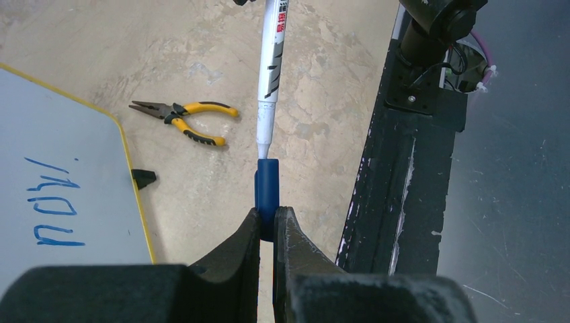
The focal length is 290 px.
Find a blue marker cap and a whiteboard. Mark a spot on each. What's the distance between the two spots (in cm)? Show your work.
Blue marker cap: pixel (267, 165), depth ≈ 14.3 cm
Whiteboard: pixel (72, 221), depth ≈ 26.3 cm
Offset across the image ≈ 19.6 cm
Depth offset = 26.3 - 14.3 = 12.0 cm
Distance = √(offset across the image² + depth offset²) = √(19.6² + 12.0²) = 23.0 cm
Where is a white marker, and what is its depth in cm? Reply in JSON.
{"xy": [269, 53], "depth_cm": 12.8}
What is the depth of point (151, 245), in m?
0.335
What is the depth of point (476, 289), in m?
0.316
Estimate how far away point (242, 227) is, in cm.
11.0
